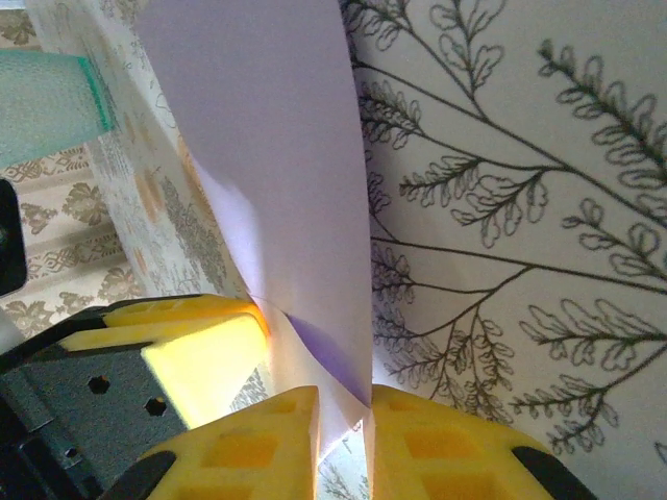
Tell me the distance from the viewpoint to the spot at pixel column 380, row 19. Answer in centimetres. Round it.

roughly 6 cm

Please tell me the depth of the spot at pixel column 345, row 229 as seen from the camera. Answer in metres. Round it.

roughly 0.09 m

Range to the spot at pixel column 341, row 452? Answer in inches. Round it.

roughly 6 in

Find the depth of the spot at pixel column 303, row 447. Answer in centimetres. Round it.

roughly 6 cm

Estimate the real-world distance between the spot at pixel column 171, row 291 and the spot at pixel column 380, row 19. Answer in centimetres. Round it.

roughly 33 cm

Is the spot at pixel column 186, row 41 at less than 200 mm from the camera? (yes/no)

yes

